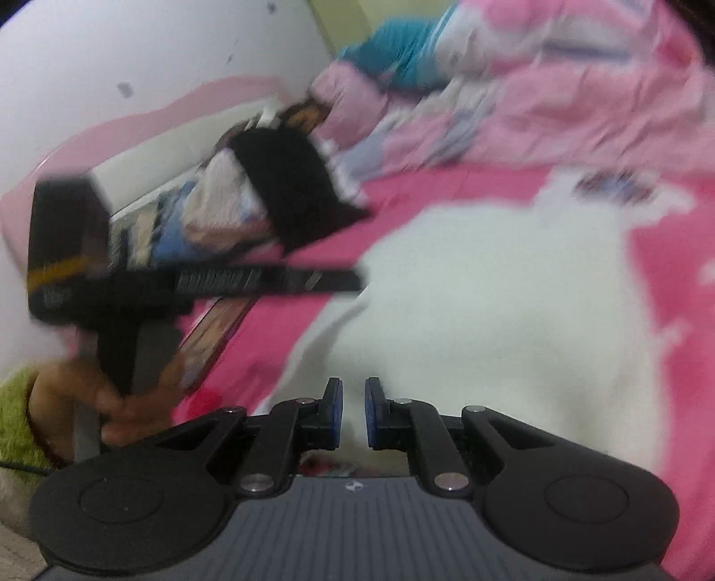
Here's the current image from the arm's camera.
Q1. What's the depth to point [263, 131]? Roughly is fine.
A1. The estimated depth of point [263, 131] from the camera is 56 centimetres.

Q2. Tell me how far into the scene point [302, 115] sits, measured from the camera. Roughly is fine.
A2. The depth of point [302, 115] is 112 centimetres.

Q3. I want to know how far point [226, 113] is from the camera. Roughly is fine.
A3. Along the camera's viewing axis, point [226, 113] is 120 centimetres out.

Q4. distance camera point [298, 82]
Roughly is fine.
A4. The scene depth at point [298, 82] is 158 centimetres.

Q5. Looking at this photo, would you say point [283, 133] is nearer to the camera than point [481, 560]? Yes or no?
A5. No

Q6. Find the depth of point [142, 216]. Roughly is fine.
A6. In camera coordinates, point [142, 216] has a depth of 70 centimetres.

